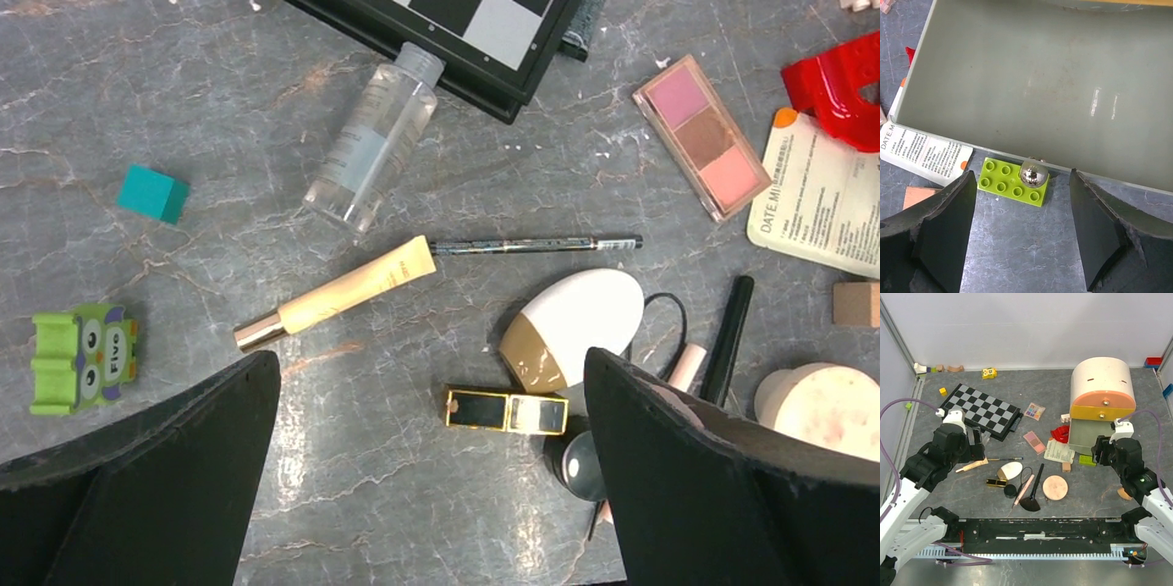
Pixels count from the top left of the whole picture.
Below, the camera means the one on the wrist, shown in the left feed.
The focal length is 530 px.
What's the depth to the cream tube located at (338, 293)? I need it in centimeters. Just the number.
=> 31.2
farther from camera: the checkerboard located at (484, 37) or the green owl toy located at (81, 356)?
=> checkerboard
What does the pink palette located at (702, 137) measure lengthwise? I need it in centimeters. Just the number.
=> 10.5
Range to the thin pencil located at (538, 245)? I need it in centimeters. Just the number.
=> 33.5
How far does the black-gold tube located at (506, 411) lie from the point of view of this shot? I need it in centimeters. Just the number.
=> 31.9
